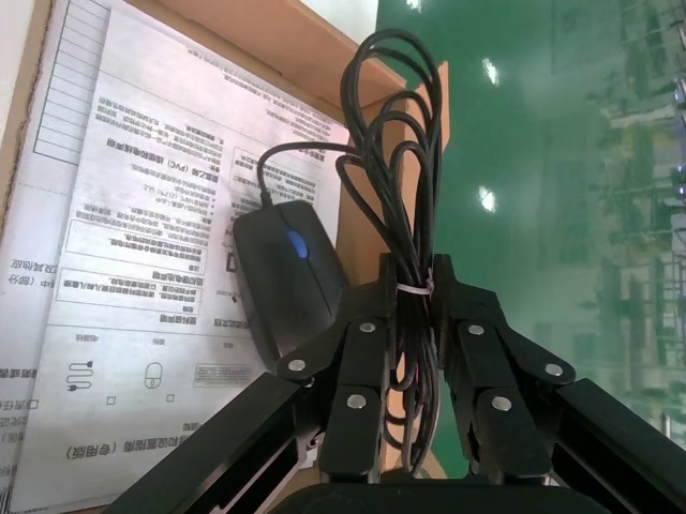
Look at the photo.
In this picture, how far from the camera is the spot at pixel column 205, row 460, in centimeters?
7.7 centimeters
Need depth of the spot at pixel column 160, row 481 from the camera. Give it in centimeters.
7.3 centimeters
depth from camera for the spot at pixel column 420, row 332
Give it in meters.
0.143 meters
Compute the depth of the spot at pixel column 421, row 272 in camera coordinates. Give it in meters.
0.142 meters
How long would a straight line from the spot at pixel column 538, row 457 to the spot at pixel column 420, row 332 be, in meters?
0.071 meters
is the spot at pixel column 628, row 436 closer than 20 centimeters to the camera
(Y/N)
Y
